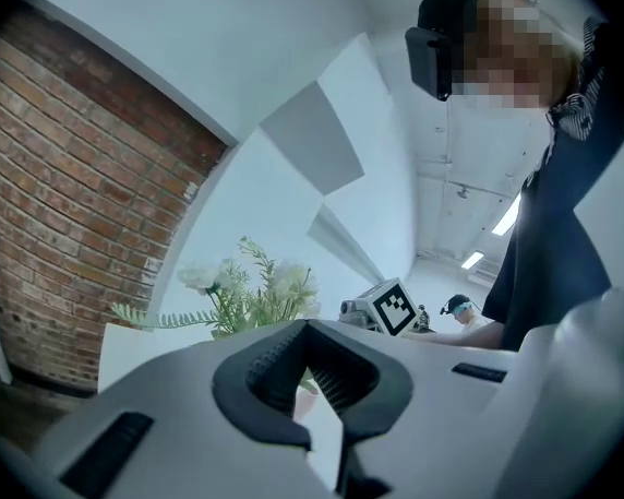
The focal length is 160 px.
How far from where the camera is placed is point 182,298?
16.32 inches

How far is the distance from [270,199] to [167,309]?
1.604ft

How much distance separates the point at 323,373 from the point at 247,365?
0.172 ft

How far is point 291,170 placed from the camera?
0.575 meters

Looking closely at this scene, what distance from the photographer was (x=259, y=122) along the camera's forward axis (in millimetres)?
433

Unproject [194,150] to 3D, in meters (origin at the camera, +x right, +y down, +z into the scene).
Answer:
(-0.405, -0.342, 0.439)

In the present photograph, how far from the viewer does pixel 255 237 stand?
552 mm

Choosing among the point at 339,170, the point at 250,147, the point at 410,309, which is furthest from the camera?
the point at 339,170

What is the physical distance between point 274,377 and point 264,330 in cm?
2.7

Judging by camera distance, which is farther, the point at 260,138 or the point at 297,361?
the point at 260,138

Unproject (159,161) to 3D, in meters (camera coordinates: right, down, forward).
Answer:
(-0.495, -0.285, 0.374)

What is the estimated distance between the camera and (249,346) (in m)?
0.072

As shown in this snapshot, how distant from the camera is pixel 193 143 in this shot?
0.427m

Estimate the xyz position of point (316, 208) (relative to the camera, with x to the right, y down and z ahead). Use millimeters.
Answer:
(23, -187, 729)

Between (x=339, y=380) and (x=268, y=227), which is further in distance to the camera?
(x=268, y=227)

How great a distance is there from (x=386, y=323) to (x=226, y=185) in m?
0.508

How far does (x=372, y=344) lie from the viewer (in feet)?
0.244

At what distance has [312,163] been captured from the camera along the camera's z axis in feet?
1.910

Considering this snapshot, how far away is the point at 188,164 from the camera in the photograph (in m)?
0.443

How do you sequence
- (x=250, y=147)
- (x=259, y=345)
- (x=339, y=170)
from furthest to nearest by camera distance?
(x=339, y=170)
(x=250, y=147)
(x=259, y=345)

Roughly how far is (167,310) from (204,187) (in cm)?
41.4

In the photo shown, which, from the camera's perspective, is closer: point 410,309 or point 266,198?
point 410,309

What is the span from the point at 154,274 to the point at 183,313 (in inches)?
8.68
